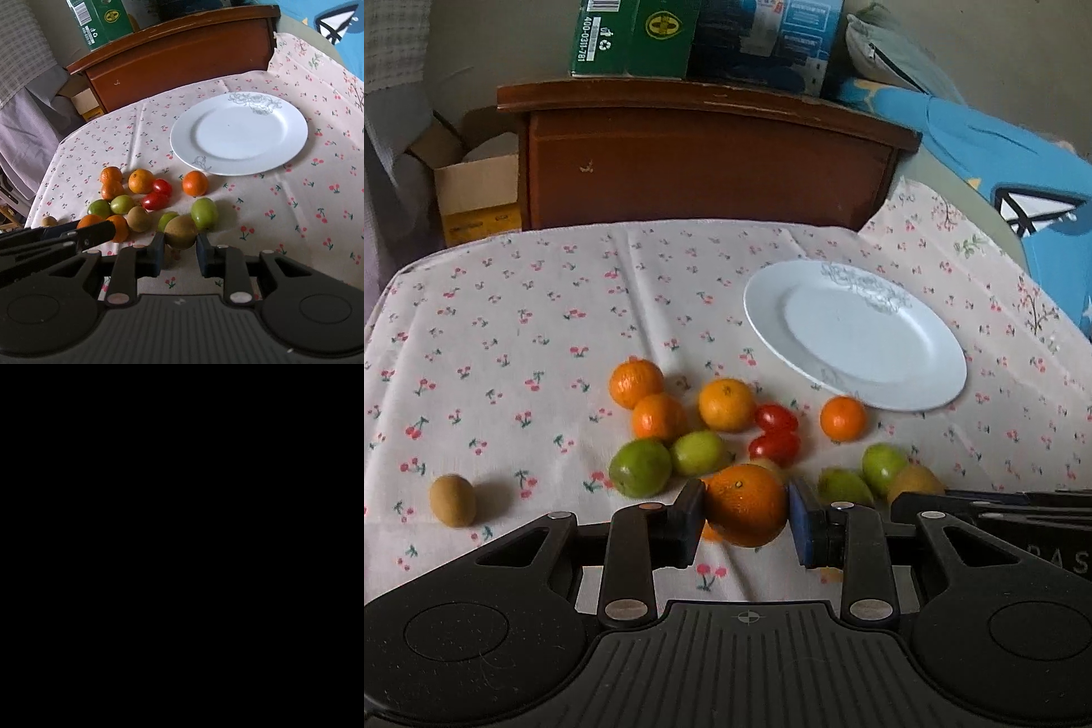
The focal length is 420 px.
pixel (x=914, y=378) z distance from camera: 30.9 centimetres.
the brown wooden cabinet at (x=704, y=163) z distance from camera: 41.5 centimetres.
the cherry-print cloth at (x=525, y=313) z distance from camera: 30.3 centimetres.
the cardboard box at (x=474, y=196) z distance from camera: 45.0 centimetres.
